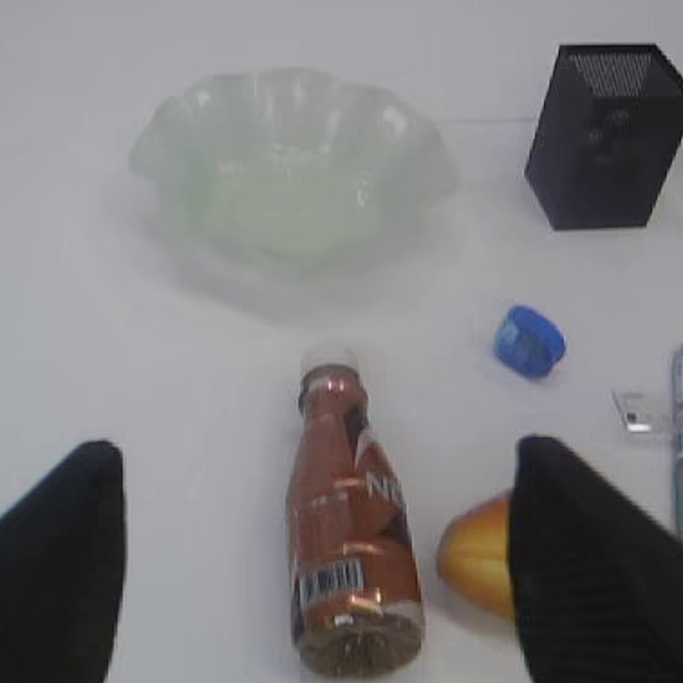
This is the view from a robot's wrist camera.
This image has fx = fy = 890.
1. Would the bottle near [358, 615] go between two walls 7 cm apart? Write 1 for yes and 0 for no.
1
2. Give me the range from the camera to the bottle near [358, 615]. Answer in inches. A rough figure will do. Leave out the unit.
14
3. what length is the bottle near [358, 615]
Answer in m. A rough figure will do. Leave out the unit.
0.17
